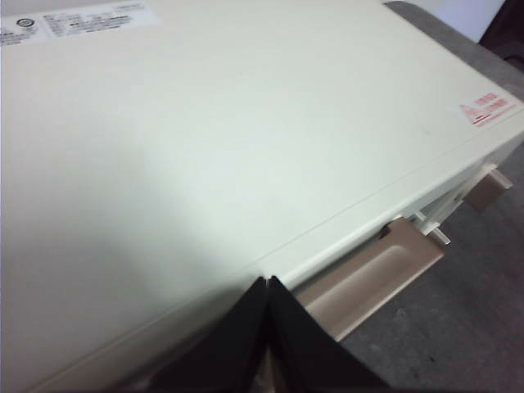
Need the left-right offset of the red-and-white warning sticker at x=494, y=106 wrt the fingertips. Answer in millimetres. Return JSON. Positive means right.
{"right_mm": 144}

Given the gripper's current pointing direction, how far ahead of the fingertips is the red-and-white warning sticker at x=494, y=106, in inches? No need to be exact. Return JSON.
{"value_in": 5}

